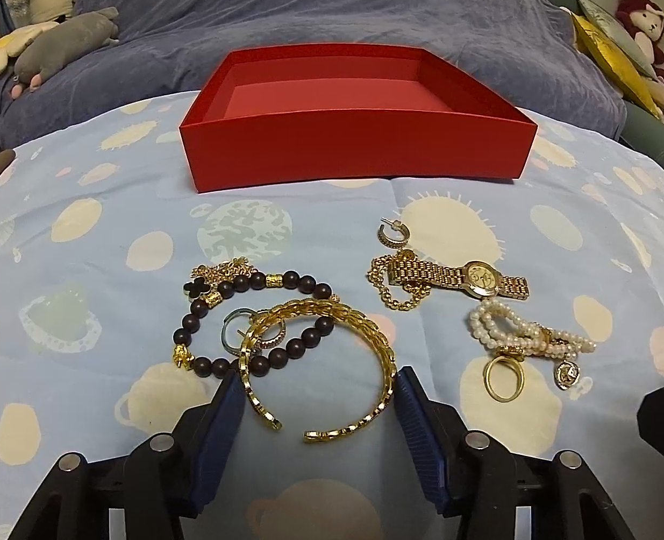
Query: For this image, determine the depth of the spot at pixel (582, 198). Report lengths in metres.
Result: Its depth is about 0.232 m.
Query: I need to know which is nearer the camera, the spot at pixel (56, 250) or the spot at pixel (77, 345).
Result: That's the spot at pixel (77, 345).
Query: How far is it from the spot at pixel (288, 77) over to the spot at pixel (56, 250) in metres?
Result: ~0.319 m
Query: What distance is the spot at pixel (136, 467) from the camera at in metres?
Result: Maybe 0.058 m.
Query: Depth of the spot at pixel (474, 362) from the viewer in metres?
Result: 0.131 m or so.
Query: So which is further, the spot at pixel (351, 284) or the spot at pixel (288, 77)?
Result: I think the spot at pixel (288, 77).
